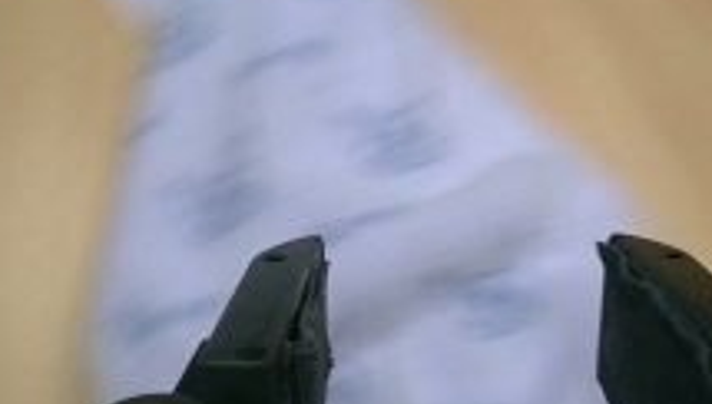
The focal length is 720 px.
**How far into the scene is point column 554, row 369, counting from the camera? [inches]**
7.3 in

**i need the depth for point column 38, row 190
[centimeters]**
20.6 cm

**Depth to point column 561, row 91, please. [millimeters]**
240 mm

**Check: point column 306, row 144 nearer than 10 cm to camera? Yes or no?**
no

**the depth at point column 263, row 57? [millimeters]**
239 mm

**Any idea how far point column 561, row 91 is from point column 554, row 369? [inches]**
3.9 in

